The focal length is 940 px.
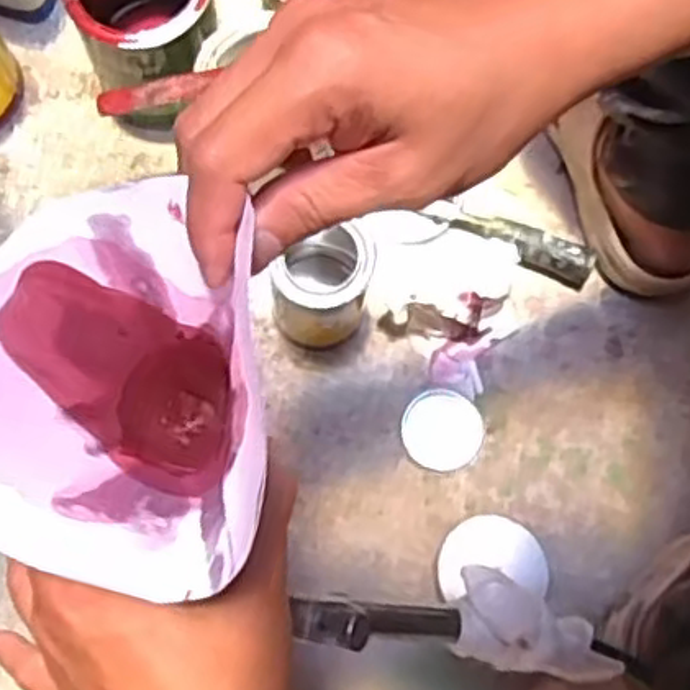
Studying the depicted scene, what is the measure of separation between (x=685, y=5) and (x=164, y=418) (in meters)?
0.223

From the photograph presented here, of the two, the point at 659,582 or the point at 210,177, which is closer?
the point at 210,177

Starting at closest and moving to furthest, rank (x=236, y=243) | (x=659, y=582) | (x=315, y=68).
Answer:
1. (x=315, y=68)
2. (x=236, y=243)
3. (x=659, y=582)

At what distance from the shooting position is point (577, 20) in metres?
0.276

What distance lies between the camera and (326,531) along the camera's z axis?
694 mm

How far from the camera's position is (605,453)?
71.8 cm

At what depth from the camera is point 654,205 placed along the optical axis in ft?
2.124

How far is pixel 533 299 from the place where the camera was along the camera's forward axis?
745 mm

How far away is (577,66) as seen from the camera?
0.914 feet

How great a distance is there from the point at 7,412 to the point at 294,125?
129 millimetres

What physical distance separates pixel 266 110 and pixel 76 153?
0.547m

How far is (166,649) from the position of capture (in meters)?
0.314

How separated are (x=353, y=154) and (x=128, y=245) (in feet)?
0.272

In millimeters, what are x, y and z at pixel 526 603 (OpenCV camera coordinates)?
(88, 124, 474)

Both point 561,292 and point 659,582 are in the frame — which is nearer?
point 659,582

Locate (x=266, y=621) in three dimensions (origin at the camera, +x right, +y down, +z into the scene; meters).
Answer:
(-0.027, 0.091, 0.323)

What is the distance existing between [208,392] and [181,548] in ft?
0.225

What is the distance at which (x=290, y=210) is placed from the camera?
28.3 cm

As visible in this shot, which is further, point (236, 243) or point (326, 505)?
point (326, 505)

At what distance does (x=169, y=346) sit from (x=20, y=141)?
500 mm

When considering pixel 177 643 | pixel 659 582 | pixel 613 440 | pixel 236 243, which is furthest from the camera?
pixel 613 440

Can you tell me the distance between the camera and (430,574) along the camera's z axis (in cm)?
70.5

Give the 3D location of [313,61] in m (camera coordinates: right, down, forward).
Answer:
(-0.009, -0.079, 0.252)
